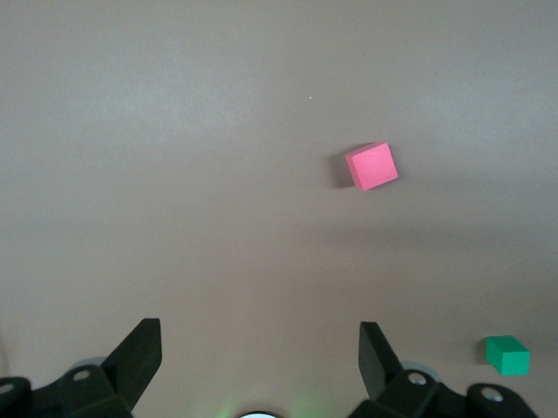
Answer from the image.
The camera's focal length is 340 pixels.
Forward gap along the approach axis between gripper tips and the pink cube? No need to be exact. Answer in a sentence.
The along-axis distance from the fingertips to the pink cube works out to 378 mm.

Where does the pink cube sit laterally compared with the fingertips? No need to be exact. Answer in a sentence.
The lateral shift required before the jaws line up with the pink cube is 150 mm to the right.

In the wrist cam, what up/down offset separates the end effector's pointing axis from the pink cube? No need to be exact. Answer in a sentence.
The gripper's vertical error to the pink cube, expressed in its own frame, is 110 mm up.

